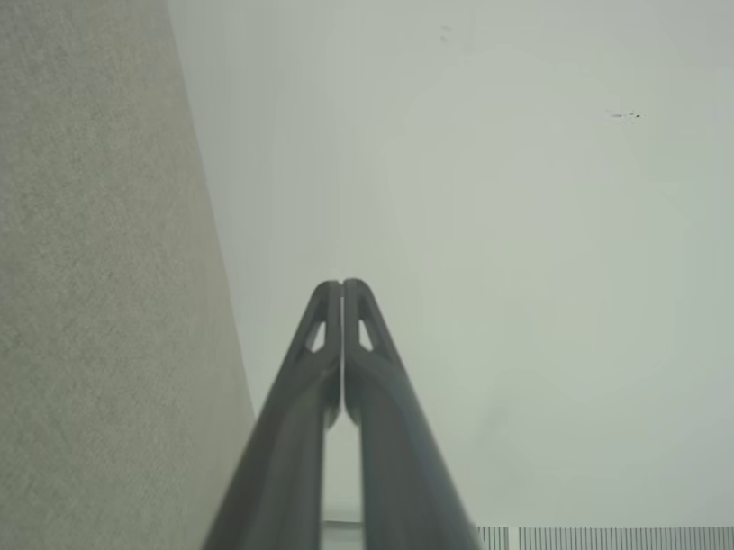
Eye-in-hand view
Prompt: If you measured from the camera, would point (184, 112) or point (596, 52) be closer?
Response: Point (184, 112).

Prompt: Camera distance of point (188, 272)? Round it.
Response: 33 cm.

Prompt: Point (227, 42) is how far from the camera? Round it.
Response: 52 cm.

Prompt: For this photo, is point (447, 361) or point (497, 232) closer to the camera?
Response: Point (497, 232).

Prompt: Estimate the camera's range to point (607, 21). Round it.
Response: 51 cm.

